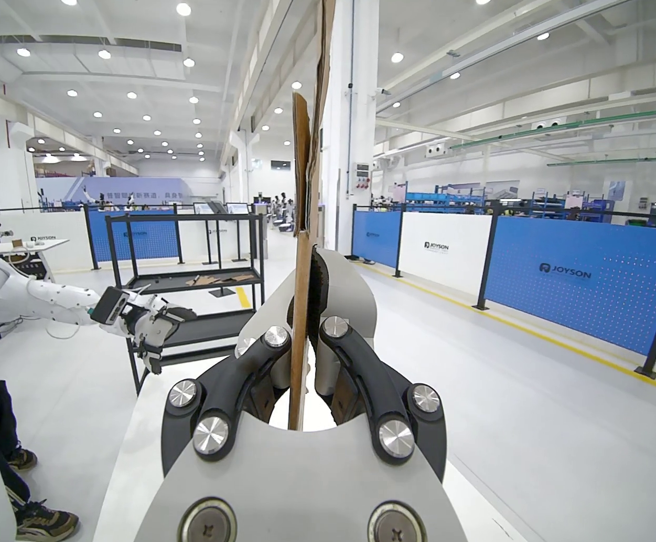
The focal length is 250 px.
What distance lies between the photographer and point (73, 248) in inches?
131.65

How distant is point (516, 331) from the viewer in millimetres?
2343

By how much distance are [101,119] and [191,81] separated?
7.130 ft

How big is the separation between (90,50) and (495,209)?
6.029 meters

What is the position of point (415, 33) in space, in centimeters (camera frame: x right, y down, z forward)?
(135.9, -368.8, 376.6)

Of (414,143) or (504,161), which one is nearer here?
(504,161)

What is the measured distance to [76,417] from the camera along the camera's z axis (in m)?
1.147

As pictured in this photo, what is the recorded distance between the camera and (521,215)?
8.701 ft

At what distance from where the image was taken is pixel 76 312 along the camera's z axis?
0.429m

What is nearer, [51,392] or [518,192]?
[51,392]

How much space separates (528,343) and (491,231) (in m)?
1.159

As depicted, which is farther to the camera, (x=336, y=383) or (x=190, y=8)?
(x=190, y=8)

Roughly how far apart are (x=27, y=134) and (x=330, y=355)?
6.819 m

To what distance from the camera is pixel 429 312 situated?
2.729 metres

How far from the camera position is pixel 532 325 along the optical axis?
2440mm

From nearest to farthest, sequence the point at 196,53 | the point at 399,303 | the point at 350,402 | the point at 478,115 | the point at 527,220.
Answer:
the point at 350,402, the point at 527,220, the point at 399,303, the point at 196,53, the point at 478,115

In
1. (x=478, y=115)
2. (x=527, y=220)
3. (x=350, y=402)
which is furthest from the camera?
(x=478, y=115)

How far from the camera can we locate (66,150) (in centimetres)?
453.2

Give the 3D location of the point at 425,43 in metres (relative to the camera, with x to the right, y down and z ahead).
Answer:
(1.587, -3.728, 4.000)

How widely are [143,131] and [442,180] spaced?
6428 millimetres

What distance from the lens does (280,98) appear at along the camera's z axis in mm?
4782

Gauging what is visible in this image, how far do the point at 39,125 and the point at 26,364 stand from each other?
537.8 cm

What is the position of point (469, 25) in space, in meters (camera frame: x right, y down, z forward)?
(2.182, -3.759, 3.669)
